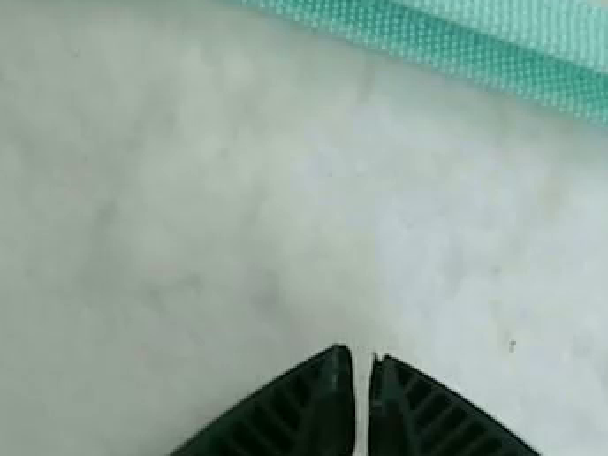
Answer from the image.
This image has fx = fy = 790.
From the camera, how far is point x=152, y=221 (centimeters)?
17.0 centimeters from the camera.

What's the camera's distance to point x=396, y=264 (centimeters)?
Looks like 16.6 centimeters.

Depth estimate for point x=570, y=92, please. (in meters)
Estimated at 0.164 meters.

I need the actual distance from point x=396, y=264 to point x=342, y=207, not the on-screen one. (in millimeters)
The distance is about 17 millimeters.

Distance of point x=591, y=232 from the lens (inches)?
Maybe 6.5 inches.

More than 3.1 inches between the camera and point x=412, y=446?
Yes

